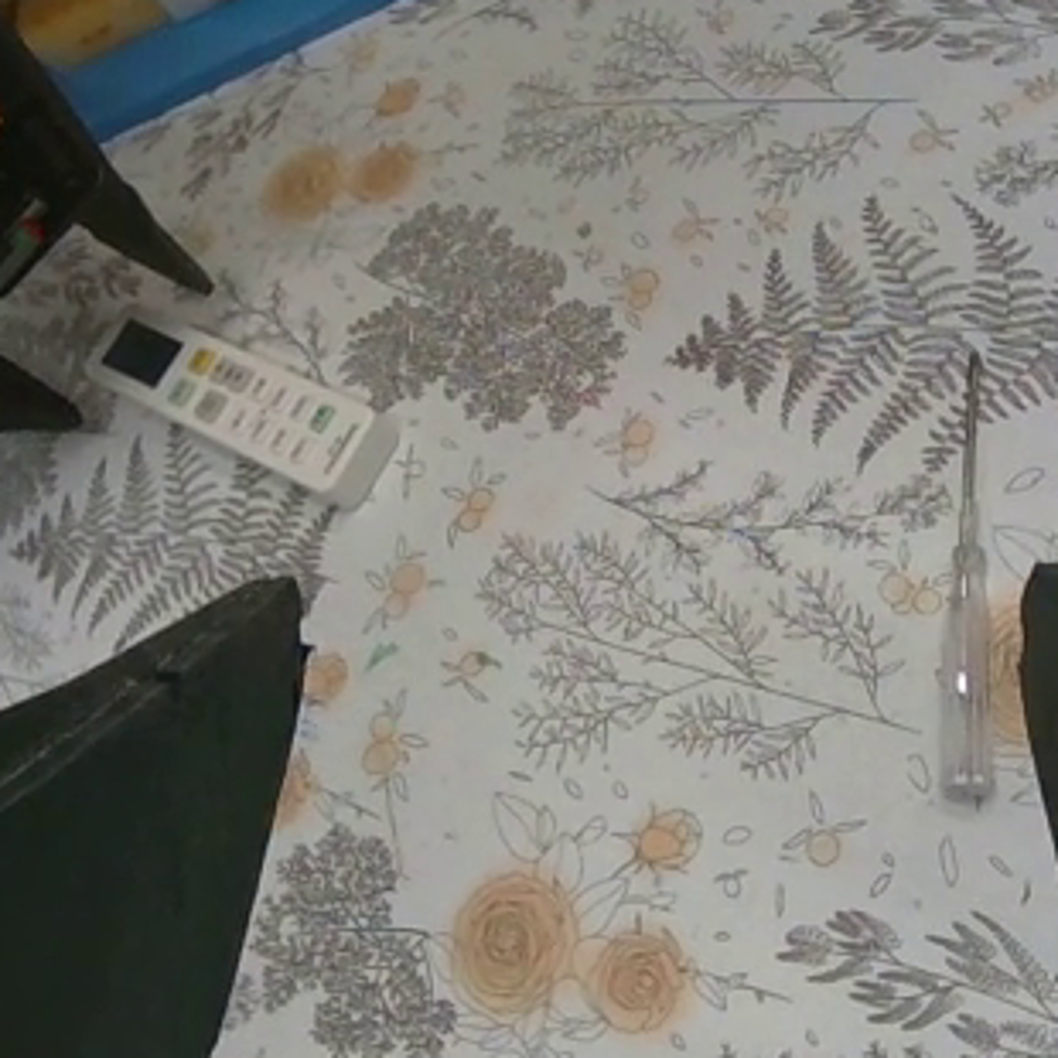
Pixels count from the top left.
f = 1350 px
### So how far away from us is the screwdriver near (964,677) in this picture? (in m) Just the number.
0.371

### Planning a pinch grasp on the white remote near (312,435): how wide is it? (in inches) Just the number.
1.4

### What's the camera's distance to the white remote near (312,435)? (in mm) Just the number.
477

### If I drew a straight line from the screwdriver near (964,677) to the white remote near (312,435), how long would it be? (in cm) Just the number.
24.4

